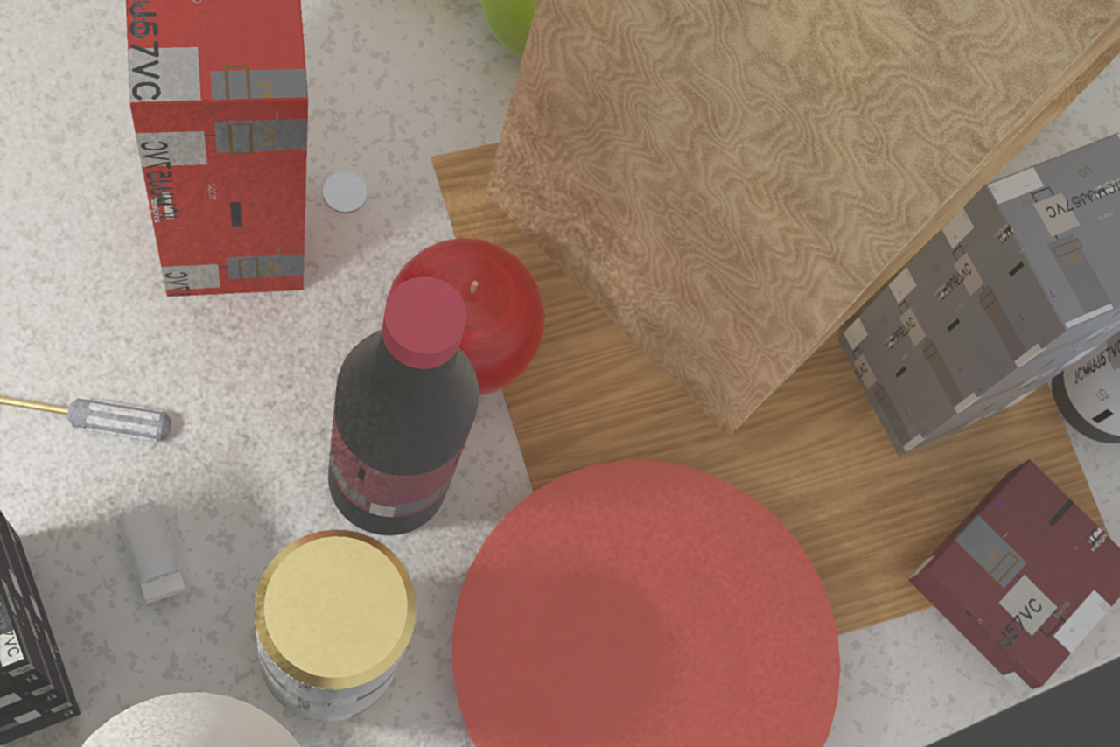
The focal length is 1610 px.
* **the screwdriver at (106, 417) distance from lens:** 777 mm.
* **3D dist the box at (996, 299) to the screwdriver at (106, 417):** 419 mm.
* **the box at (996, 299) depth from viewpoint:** 707 mm.
